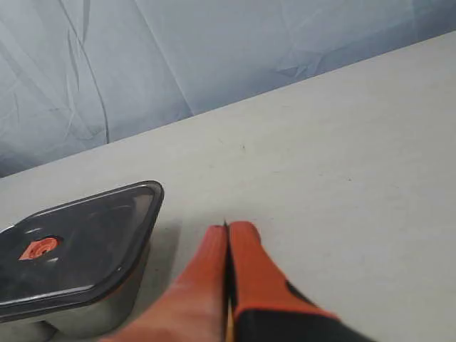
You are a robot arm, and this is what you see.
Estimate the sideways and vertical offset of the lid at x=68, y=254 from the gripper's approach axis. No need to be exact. 16 centimetres to the left; 14 centimetres down
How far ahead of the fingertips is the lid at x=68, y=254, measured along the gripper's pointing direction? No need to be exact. 19 centimetres
